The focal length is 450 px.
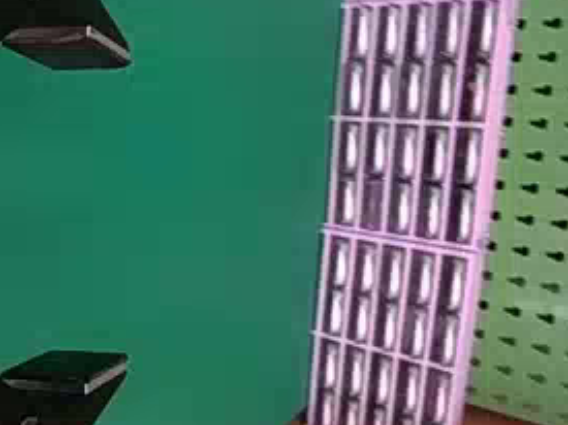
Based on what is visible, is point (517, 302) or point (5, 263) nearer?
point (5, 263)

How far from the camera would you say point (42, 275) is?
32.4 centimetres

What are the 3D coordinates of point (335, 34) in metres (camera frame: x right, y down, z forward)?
(0.075, -0.257, 0.635)

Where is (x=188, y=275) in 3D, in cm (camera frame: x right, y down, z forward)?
(-9.1, 6.1, 44.8)

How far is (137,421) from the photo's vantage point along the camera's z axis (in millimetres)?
417

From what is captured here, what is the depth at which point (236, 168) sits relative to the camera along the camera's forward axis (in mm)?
490

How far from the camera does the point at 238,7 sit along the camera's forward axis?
45.5 centimetres

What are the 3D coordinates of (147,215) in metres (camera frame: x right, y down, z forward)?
(-0.114, 0.003, 0.394)

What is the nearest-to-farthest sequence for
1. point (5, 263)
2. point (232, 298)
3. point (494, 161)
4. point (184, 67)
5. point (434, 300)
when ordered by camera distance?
point (5, 263) < point (184, 67) < point (232, 298) < point (434, 300) < point (494, 161)

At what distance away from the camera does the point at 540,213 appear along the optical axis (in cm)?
64.8

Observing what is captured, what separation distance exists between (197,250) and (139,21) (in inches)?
8.34

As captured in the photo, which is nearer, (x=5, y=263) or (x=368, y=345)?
(x=5, y=263)

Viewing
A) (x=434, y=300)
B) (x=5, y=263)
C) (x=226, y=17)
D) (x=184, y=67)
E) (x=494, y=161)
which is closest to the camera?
(x=5, y=263)

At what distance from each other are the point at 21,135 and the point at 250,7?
10.68 inches

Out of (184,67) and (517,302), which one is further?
(517,302)

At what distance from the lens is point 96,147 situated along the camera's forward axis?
0.343 meters

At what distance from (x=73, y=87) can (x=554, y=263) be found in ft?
2.179

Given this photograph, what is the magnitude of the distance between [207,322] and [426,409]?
36.7cm

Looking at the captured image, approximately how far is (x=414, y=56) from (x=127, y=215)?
42.3 cm

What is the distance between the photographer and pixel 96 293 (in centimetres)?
36.2

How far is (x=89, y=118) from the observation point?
0.336 metres

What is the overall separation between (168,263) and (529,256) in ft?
1.786

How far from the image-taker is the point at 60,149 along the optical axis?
1.053 feet
